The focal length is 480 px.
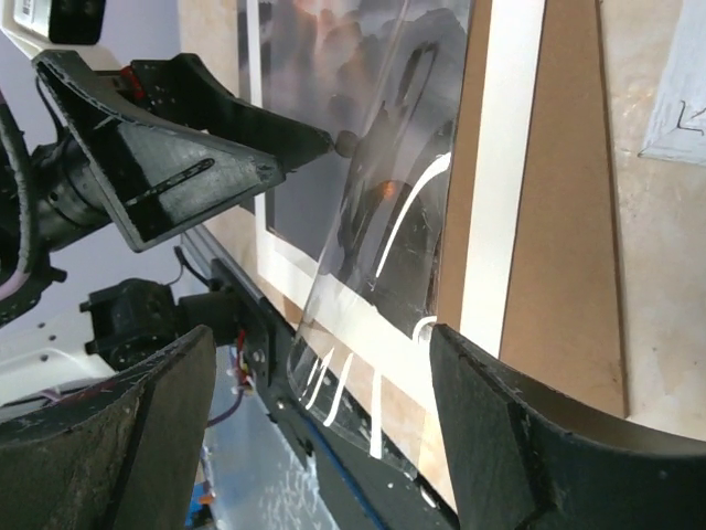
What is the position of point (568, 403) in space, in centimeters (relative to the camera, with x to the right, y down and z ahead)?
(4.0, 2.6, 8.9)

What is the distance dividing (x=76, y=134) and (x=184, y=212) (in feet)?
0.20

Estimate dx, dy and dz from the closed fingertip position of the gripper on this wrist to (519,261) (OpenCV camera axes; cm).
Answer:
(7.7, -2.3, 4.8)

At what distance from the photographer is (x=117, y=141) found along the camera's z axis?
0.747 feet

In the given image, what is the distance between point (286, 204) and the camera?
393 mm

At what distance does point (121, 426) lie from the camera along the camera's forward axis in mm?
79

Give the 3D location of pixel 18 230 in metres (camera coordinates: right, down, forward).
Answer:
(-0.211, -0.022, 0.291)

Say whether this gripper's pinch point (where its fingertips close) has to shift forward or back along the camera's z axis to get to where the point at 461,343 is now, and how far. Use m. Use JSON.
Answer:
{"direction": "back", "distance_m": 0.023}

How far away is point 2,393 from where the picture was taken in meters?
0.42

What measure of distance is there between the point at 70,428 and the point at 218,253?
21.56 inches

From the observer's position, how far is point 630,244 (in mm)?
159

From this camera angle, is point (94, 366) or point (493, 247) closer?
point (493, 247)

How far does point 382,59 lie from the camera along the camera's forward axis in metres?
0.25

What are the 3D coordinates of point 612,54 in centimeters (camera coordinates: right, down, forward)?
(8.3, -6.7, 15.4)

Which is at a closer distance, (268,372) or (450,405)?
(450,405)

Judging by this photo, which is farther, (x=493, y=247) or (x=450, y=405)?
(x=493, y=247)

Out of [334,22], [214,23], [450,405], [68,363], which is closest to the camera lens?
[450,405]

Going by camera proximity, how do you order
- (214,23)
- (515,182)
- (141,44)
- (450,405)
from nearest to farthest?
1. (450,405)
2. (515,182)
3. (214,23)
4. (141,44)

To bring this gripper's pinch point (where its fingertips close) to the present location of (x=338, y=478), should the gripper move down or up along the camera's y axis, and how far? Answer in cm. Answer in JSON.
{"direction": "down", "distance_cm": 14.7}

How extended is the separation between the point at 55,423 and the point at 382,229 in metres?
0.22

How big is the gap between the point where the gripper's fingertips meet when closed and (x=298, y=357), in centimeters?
28.2

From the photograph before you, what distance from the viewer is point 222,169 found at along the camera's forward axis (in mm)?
227

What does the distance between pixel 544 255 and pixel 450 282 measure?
0.06 meters

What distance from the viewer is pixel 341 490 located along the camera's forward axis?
14.64 inches

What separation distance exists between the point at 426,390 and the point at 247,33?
1.099 feet

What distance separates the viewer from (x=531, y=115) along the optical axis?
182 millimetres
